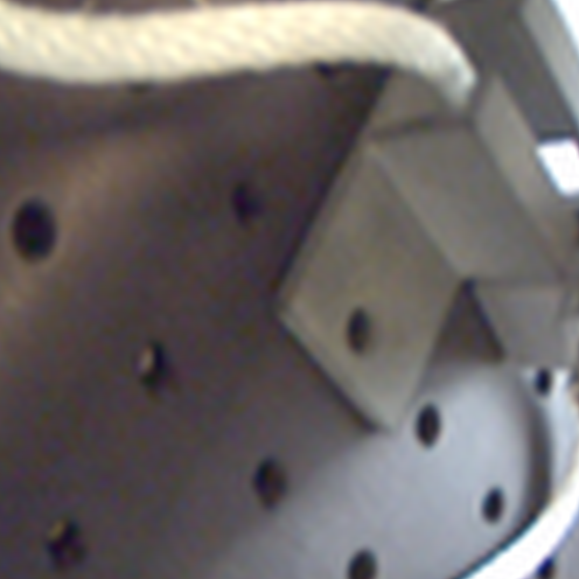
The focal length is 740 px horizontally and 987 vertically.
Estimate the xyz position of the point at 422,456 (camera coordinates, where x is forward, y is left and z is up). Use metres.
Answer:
(0.138, -0.025, -0.024)

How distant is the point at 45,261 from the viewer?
0.101 m

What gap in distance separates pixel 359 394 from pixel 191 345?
30mm

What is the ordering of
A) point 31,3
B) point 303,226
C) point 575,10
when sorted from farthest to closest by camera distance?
point 575,10
point 303,226
point 31,3

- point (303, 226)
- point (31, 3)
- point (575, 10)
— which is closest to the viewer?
point (31, 3)

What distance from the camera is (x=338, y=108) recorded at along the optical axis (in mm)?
125

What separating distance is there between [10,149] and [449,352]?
3.38 inches

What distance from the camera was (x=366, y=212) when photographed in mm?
124

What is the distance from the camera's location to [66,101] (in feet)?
0.332

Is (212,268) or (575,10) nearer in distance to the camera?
(212,268)

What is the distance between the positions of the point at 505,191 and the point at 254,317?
0.139ft

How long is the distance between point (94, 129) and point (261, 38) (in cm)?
2.7

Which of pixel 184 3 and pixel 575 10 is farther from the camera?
pixel 575 10

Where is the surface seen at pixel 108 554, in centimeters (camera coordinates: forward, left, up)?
(10.7, 2.8, -3.0)

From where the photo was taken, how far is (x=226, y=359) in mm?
116

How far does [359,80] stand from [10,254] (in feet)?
0.209

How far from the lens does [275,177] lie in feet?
0.392

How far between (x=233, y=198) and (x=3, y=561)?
57mm

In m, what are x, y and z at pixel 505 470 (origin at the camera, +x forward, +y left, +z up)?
(0.150, -0.046, -0.029)

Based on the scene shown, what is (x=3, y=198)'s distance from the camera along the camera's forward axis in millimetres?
97

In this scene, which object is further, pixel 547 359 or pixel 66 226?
pixel 547 359

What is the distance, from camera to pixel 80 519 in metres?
0.104

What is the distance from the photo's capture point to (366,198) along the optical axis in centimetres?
12.4
